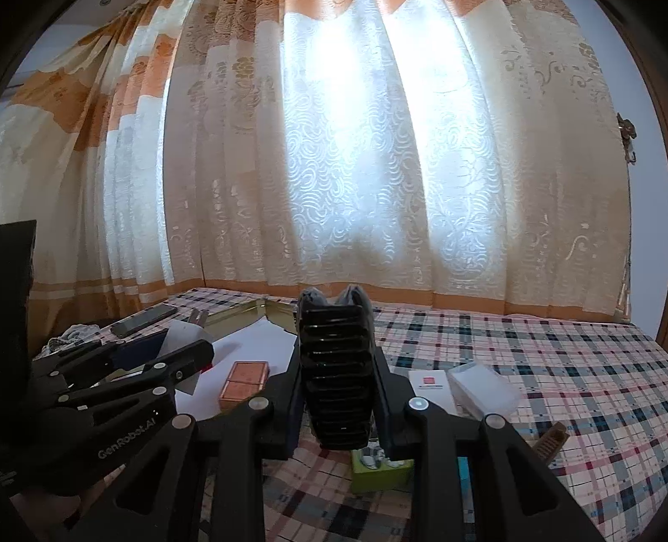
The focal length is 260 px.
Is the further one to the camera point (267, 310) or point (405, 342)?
point (267, 310)

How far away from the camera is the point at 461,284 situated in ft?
1.442

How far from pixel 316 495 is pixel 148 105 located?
1054 millimetres

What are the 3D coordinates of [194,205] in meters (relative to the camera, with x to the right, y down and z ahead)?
(-0.376, -0.181, 0.612)

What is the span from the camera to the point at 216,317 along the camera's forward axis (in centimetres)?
35.3

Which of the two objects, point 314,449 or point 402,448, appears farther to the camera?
point 314,449

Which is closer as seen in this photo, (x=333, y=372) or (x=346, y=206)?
(x=333, y=372)

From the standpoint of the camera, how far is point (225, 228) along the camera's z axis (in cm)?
60.2

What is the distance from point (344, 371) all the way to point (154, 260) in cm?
84.8

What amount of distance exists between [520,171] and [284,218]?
1.546 ft

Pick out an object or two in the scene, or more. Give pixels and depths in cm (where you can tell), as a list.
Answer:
- clear plastic box [480,386]
- copper-coloured box [244,380]: 24.2 cm
- red logo [429,381]: 22.6 cm
- tray [248,311]: 39.9 cm

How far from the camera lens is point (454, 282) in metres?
0.446

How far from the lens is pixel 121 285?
2.702ft

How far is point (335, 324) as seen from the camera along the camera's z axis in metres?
0.085

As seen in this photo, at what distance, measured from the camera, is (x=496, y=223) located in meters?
0.377

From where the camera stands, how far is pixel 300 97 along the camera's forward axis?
1.445 ft

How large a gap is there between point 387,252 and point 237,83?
549mm

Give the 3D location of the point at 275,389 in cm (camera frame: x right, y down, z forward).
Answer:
(-2.1, 4.2, 8.3)
